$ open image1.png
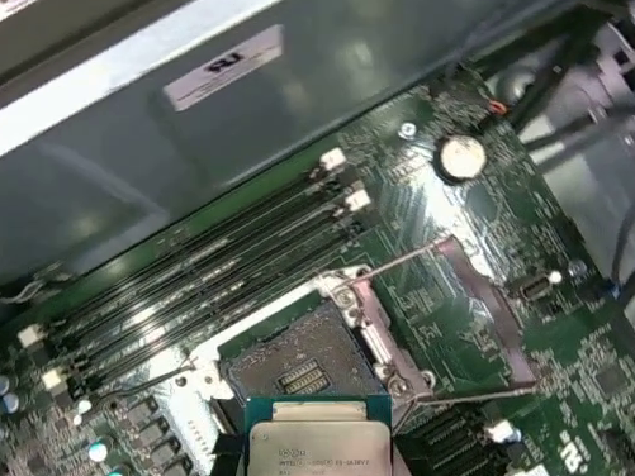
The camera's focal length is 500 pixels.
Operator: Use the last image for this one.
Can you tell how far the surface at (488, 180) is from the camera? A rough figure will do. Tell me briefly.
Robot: Looks like 24 cm.
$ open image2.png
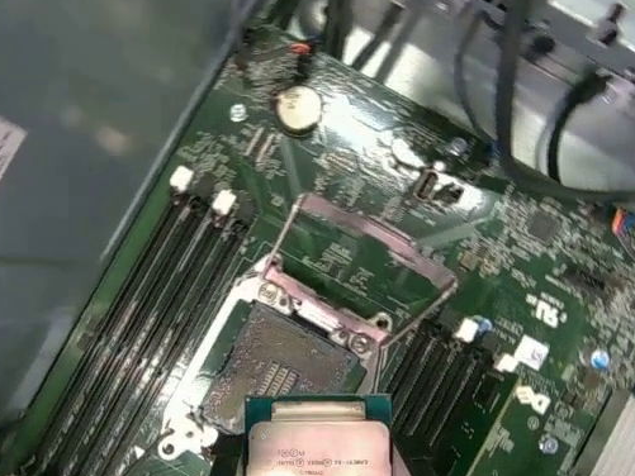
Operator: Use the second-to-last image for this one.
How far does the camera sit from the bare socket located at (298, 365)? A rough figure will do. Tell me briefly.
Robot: The depth is 22 cm.
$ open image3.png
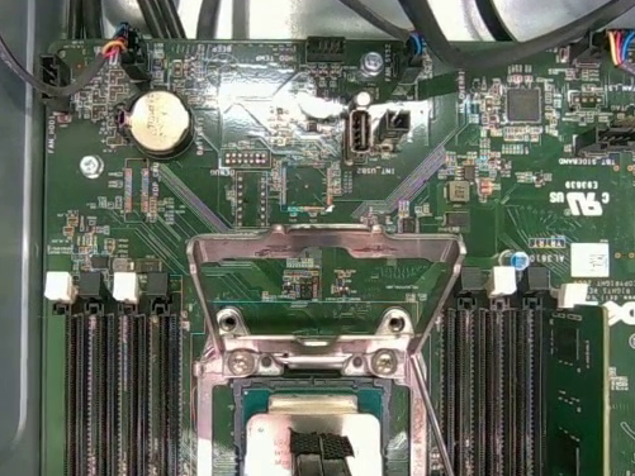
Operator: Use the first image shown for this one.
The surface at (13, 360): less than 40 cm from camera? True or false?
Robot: True
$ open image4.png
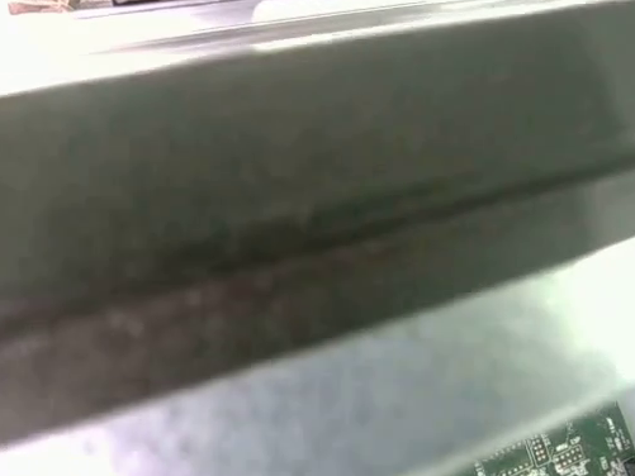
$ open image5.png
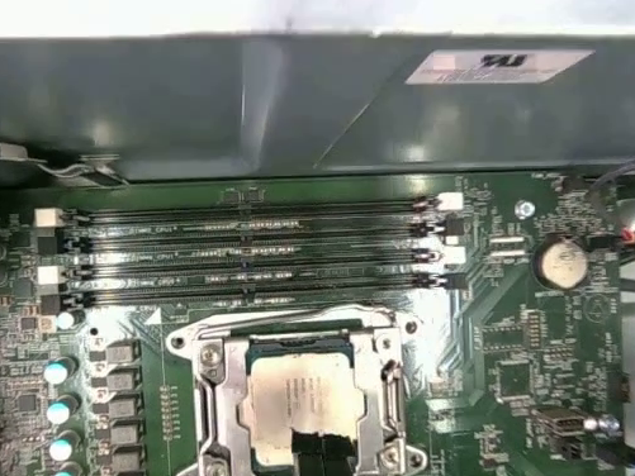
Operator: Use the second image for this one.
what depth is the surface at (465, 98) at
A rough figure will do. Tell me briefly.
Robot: Estimated at 25 cm.
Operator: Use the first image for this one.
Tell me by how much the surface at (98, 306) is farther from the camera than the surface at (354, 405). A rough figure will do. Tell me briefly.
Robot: 6 cm.
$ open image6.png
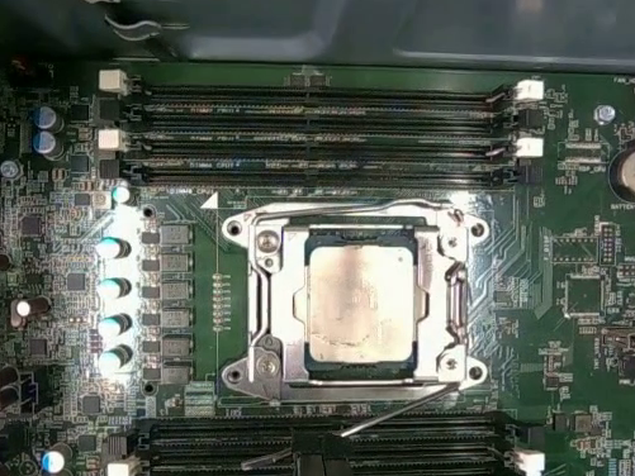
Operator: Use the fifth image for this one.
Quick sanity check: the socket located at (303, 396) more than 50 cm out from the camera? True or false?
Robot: False
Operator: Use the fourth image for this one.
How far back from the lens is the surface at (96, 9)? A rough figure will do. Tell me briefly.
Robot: Estimated at 20 cm.
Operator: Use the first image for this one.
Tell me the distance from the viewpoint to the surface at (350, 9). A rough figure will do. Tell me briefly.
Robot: 13 cm or so.
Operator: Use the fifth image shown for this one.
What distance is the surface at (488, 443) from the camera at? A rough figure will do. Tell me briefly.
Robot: Around 21 cm.
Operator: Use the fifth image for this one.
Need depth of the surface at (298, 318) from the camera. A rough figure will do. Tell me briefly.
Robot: Approximately 20 cm.
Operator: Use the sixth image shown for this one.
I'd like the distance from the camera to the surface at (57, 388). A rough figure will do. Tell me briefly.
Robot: Approximately 18 cm.
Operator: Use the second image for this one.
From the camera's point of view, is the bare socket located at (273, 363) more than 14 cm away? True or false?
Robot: True
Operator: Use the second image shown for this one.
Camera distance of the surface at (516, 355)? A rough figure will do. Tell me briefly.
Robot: Estimated at 23 cm.
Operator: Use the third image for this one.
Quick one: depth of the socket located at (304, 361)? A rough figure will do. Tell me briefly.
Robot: 16 cm from the camera.
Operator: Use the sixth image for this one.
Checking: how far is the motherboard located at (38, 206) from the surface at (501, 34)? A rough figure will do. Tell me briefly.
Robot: About 18 cm apart.
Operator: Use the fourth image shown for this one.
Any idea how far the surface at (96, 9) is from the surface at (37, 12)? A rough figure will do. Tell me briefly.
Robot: It's about 2 cm.
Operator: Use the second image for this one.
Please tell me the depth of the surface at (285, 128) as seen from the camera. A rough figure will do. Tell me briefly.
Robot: Depth: 23 cm.
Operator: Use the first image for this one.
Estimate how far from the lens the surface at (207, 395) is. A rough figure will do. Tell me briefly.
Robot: Roughly 22 cm.
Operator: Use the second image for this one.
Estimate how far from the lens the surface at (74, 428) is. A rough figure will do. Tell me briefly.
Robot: 21 cm from the camera.
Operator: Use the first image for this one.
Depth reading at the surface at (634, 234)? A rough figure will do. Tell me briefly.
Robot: Maybe 26 cm.
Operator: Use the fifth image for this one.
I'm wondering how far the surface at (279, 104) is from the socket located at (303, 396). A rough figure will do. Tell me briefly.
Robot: It's about 12 cm.
